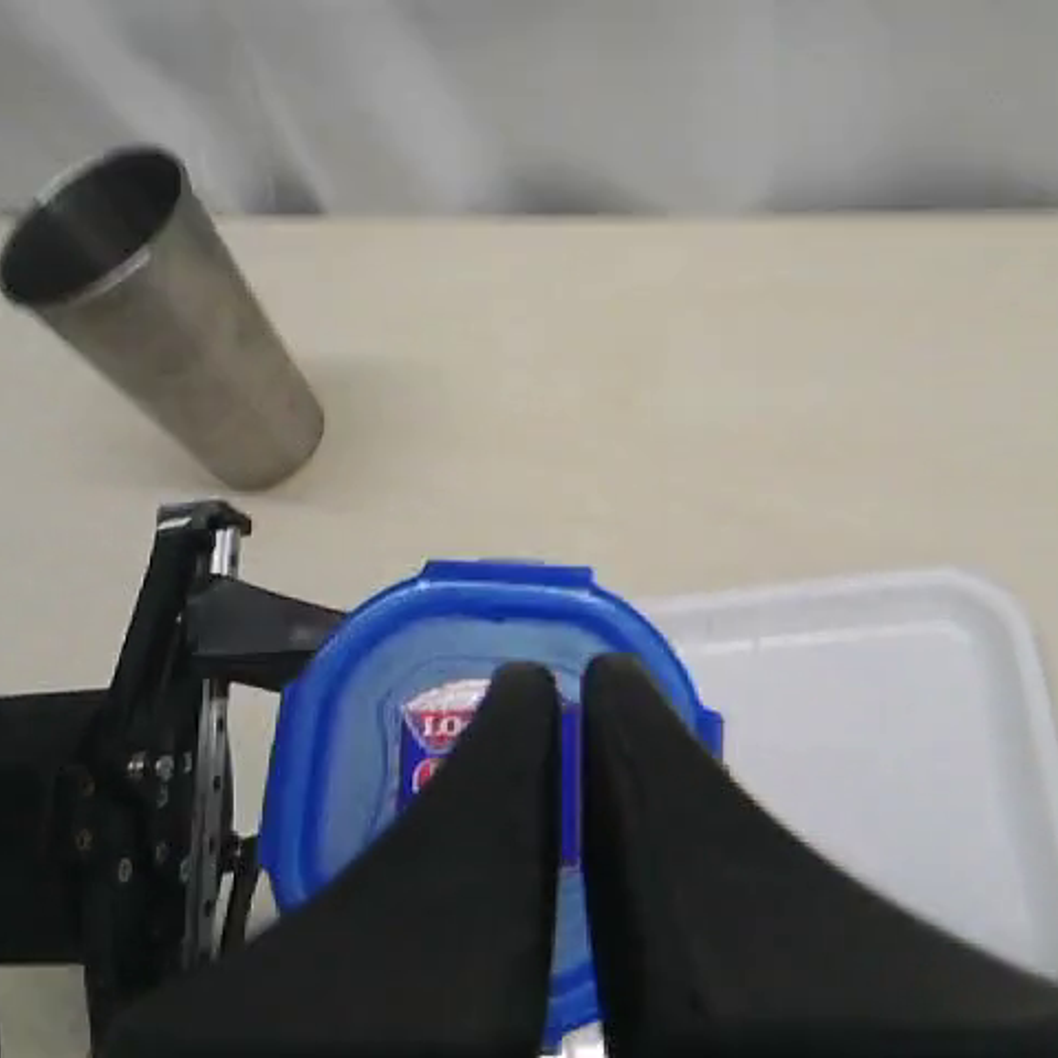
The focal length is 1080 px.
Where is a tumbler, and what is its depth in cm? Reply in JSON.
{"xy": [164, 320], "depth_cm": 45.6}
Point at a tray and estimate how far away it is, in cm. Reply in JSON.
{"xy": [880, 752], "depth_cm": 38.3}
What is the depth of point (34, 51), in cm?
63.2
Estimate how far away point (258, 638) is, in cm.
26.0
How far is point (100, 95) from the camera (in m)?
0.647
